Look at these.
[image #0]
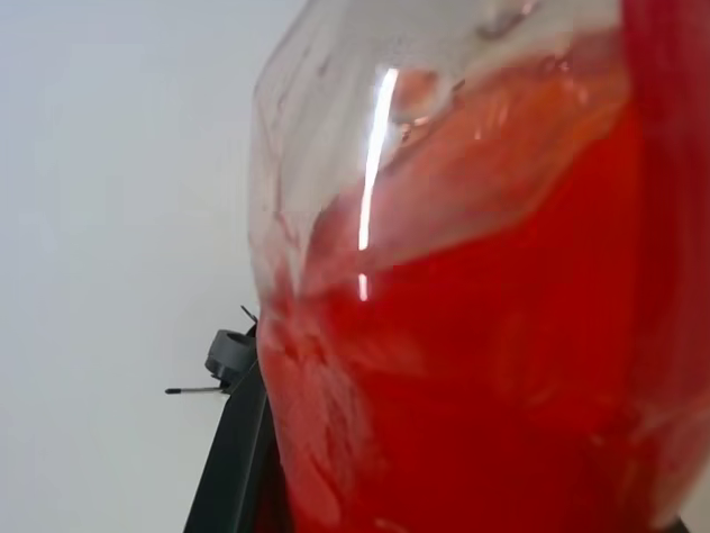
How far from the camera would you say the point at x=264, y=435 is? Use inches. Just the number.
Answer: 2.5
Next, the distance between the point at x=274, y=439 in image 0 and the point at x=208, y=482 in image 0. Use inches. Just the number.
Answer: 0.4
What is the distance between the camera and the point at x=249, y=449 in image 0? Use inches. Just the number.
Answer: 2.6
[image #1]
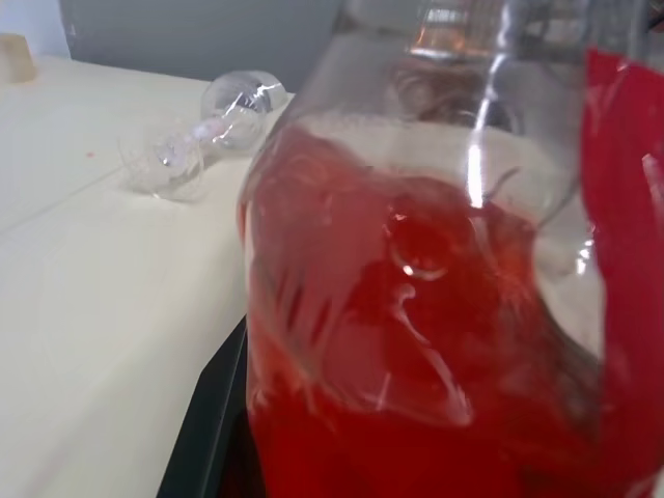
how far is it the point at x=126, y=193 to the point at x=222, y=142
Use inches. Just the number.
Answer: 3.4
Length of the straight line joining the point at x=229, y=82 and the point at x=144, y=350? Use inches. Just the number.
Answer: 9.9
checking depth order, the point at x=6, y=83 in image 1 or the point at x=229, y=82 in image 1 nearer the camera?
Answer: point at x=229, y=82 in image 1
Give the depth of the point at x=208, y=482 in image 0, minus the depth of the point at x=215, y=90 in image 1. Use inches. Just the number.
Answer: -11.2
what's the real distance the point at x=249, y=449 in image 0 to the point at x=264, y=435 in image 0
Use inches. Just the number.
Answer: 0.2
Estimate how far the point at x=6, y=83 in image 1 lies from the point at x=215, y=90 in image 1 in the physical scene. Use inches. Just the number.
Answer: 14.5
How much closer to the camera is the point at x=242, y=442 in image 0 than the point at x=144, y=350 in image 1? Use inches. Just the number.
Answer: 4.7
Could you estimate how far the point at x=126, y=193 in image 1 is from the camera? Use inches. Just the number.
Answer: 12.2
